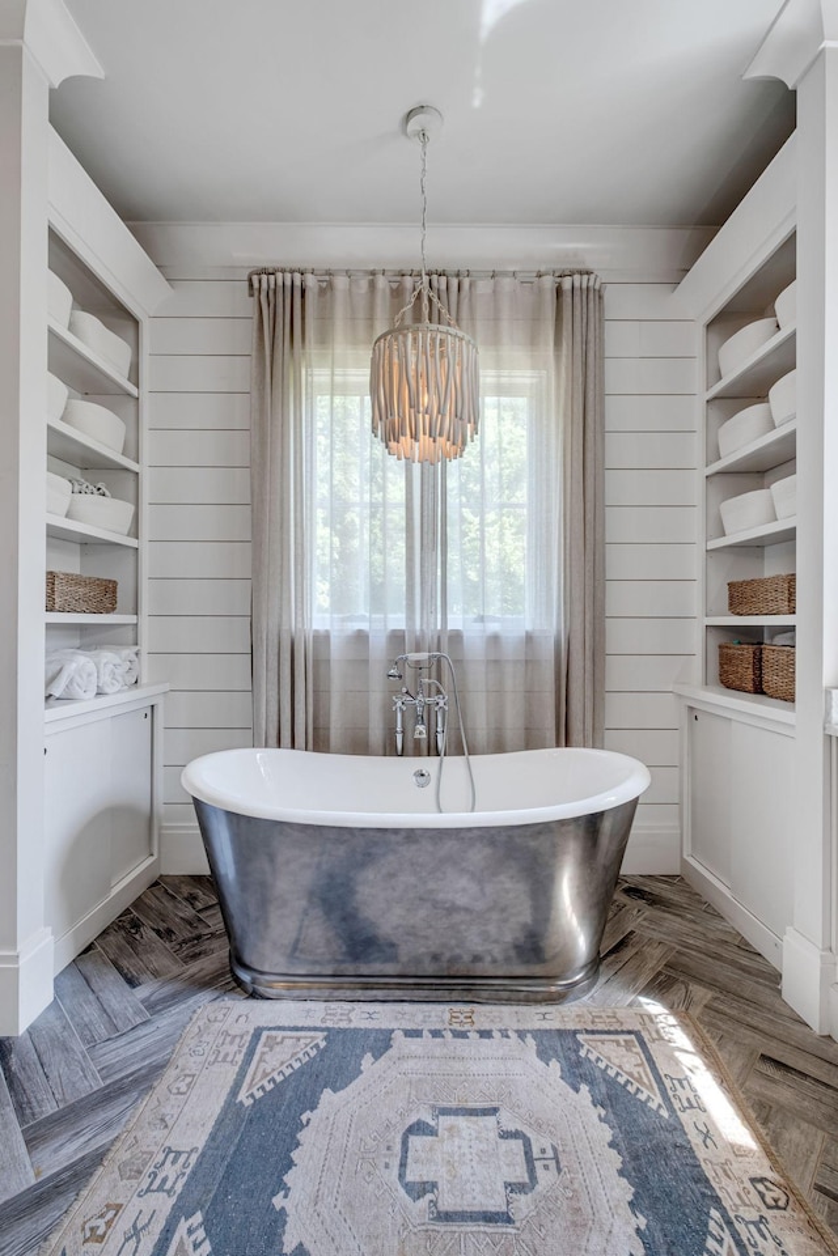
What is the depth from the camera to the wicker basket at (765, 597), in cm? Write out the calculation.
Edges: (727, 596), (795, 594)
Actual size across the view ≈ 23.8 cm
Size in the image = √((795 - 727)² + (596 - 594)²) = 68 px
Focal length ≈ 640 px
Depth = focal length × actual size / size in the image = 640 × 23.8 / 68 = 224.0 cm
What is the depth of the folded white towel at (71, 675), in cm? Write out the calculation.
Edges: (45, 675), (97, 675)
Actual size across the view ≈ 17.2 cm
Size in the image = 97 - 45 = 52 px
Depth = focal length × actual size / size in the image = 640 × 17.2 / 52 = 211.7 cm
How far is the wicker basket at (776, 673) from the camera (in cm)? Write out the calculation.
Edges: (779, 645), (778, 700)
Actual size across the view ≈ 18.5 cm
Size in the image = √((779 - 778)² + (700 - 645)²) = 55 px
Depth = focal length × actual size / size in the image = 640 × 18.5 / 55 = 215.3 cm
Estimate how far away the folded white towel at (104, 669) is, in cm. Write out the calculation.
Edges: (101, 649), (114, 694)
Actual size across the view ≈ 17.2 cm
Size in the image = √((114 - 101)² + (694 - 649)²) = 47 px
Depth = focal length × actual size / size in the image = 640 × 17.2 / 47 = 234.2 cm
